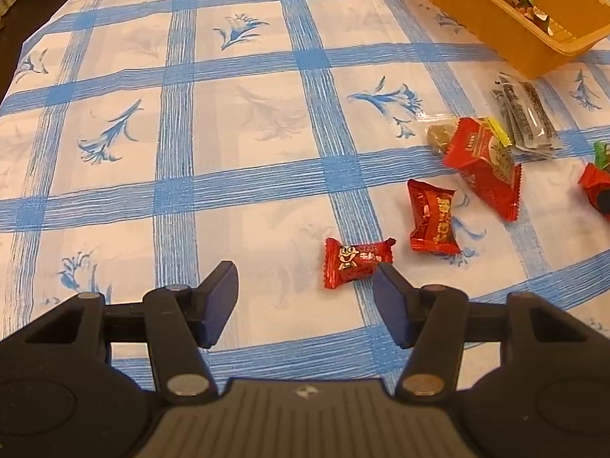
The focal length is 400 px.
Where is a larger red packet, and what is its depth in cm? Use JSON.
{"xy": [482, 160], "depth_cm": 24.0}
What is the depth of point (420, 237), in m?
0.239
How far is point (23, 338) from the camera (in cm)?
6.4
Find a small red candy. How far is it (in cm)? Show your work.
Position in the image: (431, 203)
Endpoints: (432, 185), (435, 253)
Apparent span = √((435 − 432)² + (253 − 185)²) = 68 px
Physical span ≈ 4.3 cm
Distance = focal length × physical span ÷ apparent span = 400 × 4.3 ÷ 68 = 25.3 cm
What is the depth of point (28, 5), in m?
1.816
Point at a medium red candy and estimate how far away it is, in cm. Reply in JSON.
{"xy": [596, 179], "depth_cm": 25.5}
